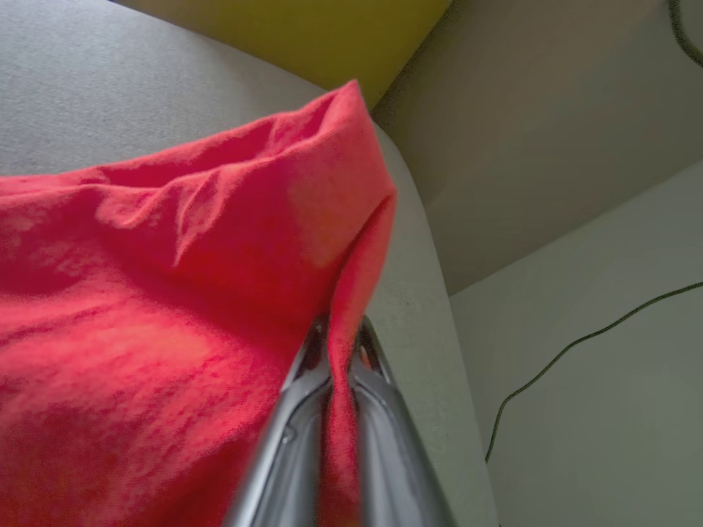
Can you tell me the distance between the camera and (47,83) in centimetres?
20.0

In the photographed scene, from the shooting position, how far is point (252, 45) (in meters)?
0.348

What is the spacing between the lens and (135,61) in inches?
9.84

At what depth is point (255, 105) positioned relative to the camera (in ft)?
1.010

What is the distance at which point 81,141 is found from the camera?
194 millimetres

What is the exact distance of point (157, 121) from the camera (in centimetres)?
23.2

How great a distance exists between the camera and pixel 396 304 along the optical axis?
11.31 inches

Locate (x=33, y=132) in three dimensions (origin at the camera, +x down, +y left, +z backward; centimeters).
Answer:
(-7.0, 16.8, -18.1)

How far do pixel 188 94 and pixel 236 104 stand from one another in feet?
0.133

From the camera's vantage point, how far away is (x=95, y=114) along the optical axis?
0.207 meters

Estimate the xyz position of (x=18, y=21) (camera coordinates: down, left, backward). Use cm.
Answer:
(-15.6, 21.4, -21.3)

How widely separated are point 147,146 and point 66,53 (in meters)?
0.086

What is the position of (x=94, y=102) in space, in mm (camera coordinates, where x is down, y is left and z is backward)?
(-98, 156, -211)

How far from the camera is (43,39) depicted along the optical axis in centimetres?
21.6
